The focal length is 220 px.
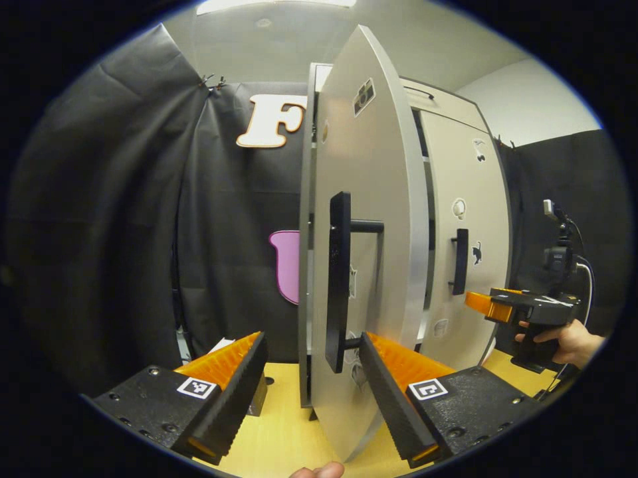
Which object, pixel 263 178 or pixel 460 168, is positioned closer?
pixel 460 168

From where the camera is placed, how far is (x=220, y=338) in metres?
0.624

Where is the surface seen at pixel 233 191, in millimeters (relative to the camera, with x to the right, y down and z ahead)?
(-288, -183, 662)

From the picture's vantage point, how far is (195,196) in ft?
1.961

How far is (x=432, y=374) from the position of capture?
2.92 inches

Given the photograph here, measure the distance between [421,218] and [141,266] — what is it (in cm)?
63.6

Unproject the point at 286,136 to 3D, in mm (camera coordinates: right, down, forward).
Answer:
(-115, -424, 684)

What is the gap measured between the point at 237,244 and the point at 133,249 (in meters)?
0.344

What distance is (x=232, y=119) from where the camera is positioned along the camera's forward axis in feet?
2.163

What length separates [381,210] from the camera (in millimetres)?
153

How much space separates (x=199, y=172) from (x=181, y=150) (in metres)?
0.115

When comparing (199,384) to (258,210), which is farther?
(258,210)

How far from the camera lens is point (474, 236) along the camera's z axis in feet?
1.330

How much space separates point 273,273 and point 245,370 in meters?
0.606

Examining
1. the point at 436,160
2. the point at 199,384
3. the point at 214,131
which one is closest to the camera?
the point at 199,384

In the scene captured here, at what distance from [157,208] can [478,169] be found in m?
0.888

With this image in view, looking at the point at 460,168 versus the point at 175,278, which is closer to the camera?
the point at 460,168

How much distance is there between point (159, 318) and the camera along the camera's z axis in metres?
0.460

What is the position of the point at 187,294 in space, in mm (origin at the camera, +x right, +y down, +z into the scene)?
(-427, 204, 575)

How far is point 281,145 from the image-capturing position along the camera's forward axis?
26.86 inches

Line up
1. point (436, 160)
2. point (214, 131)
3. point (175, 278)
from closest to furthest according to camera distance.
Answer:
point (436, 160), point (175, 278), point (214, 131)

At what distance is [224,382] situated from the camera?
0.071m

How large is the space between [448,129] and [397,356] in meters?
0.583
